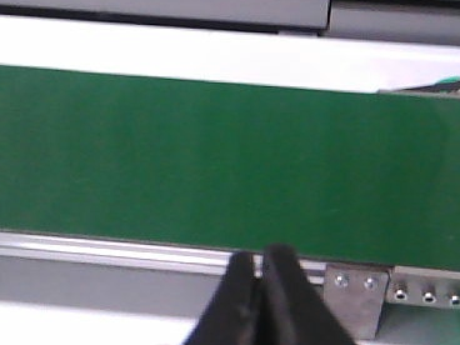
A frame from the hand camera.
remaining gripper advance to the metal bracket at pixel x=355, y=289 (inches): 7.0
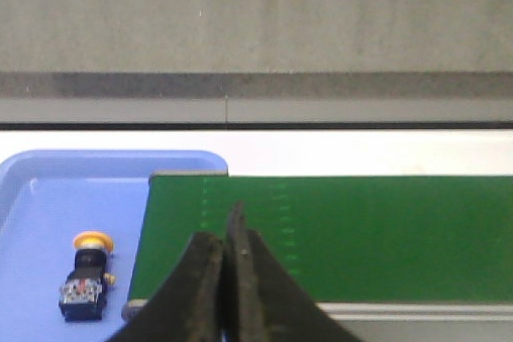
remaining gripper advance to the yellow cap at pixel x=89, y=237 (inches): 12.8
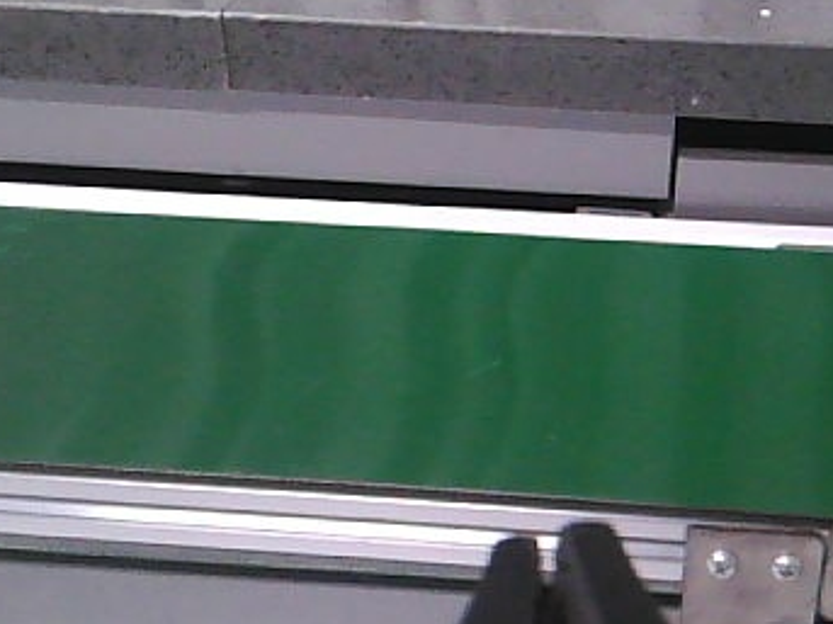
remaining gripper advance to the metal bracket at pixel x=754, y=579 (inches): 5.8
